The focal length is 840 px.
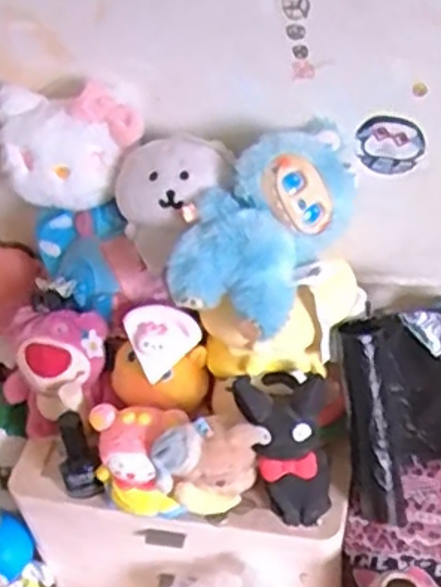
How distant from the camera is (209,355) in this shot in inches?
24.13

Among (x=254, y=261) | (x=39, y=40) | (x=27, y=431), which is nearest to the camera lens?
(x=254, y=261)

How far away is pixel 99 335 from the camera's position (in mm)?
634

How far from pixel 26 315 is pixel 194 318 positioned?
124 mm

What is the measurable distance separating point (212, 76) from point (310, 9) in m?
0.09

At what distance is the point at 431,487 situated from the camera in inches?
24.55

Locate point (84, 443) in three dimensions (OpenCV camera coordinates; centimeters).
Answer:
(-9.7, 10.7, 60.5)

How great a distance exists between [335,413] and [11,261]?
1.015ft

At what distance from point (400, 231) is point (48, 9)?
0.30 m

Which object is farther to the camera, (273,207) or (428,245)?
(428,245)

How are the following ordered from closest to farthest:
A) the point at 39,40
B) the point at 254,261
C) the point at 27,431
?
1. the point at 254,261
2. the point at 39,40
3. the point at 27,431

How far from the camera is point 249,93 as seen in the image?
22.95 inches

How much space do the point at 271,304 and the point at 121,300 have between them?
5.27 inches

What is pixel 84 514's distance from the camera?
64.0 centimetres

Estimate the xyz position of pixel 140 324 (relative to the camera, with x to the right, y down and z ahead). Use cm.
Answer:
(-5.6, 2.2, 60.1)

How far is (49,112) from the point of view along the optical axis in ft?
1.96

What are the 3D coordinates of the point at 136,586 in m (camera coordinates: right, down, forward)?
(-0.071, 0.247, 0.706)

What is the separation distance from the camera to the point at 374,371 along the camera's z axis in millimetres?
555

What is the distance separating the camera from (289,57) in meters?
0.56

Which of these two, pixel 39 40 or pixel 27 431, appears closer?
pixel 39 40

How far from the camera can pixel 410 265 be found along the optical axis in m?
0.66

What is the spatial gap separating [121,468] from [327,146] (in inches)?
10.33

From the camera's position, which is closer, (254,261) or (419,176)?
(254,261)
